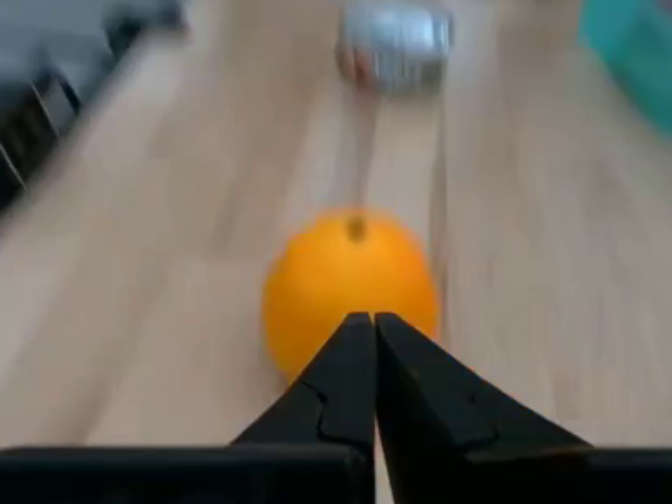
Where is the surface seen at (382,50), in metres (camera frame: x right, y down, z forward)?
(0.032, -0.139, 0.367)

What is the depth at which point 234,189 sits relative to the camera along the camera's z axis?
0.31m

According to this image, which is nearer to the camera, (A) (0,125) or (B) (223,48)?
(A) (0,125)

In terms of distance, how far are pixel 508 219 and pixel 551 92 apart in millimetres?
155

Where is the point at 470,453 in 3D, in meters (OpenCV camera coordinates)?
(0.014, 0.021, 0.056)

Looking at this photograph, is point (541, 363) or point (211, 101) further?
point (211, 101)

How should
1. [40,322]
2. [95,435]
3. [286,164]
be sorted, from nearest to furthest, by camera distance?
[95,435]
[40,322]
[286,164]

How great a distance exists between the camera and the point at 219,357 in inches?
9.22

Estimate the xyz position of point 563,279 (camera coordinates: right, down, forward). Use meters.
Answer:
(0.121, 0.015, 0.290)

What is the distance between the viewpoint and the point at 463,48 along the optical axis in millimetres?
444

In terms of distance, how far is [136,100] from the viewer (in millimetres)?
354

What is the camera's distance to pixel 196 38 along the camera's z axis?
41.4 centimetres

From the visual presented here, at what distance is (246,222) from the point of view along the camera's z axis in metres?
0.29

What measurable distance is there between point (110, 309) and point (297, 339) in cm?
10.9

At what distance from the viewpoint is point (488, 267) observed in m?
0.29

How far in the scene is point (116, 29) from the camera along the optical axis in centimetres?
41.4

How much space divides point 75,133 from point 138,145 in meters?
0.04

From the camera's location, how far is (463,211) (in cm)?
31.8

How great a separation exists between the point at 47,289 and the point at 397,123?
238 mm

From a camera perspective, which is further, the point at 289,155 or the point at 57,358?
the point at 289,155

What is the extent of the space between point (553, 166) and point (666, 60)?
4.75 inches

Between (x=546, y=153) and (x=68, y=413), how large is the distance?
1.042 ft

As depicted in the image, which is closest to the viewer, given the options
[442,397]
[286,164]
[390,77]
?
[442,397]
